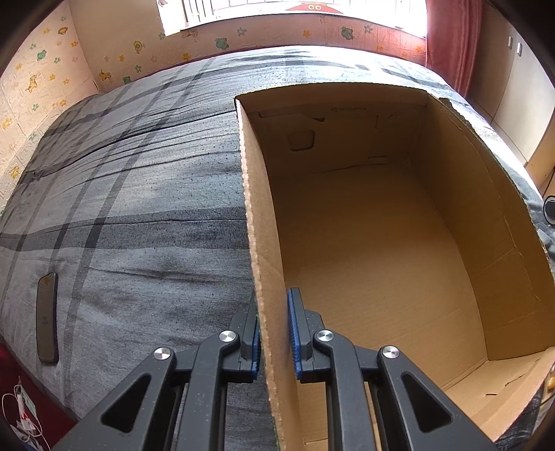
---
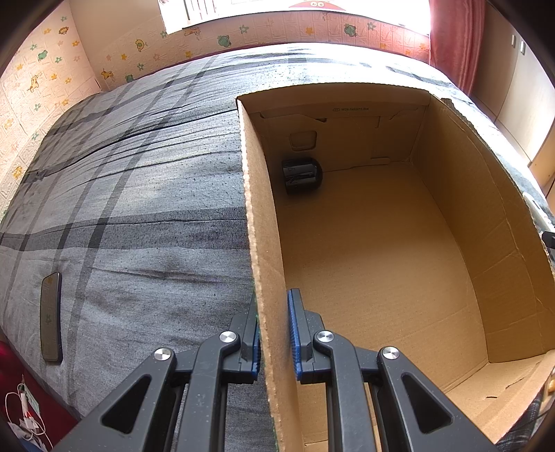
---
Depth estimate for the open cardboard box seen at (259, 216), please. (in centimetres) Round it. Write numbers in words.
ten centimetres
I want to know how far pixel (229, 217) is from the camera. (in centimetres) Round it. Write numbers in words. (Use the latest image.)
twenty-three centimetres
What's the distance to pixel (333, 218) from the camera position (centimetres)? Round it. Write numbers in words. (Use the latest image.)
twenty-two centimetres
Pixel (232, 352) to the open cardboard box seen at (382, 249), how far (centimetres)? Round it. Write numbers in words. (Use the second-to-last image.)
seventeen centimetres
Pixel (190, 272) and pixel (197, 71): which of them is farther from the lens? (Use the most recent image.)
pixel (197, 71)
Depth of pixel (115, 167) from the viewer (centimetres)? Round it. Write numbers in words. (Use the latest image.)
thirty-two centimetres
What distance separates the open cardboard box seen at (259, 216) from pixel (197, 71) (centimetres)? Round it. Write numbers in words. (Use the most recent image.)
seventy-four centimetres
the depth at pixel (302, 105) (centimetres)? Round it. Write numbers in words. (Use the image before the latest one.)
seventeen centimetres
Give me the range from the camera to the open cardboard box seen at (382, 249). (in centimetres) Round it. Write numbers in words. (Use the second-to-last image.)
nineteen centimetres
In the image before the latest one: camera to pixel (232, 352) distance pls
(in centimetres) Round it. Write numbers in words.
seven centimetres
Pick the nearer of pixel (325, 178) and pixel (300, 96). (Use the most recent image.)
pixel (300, 96)
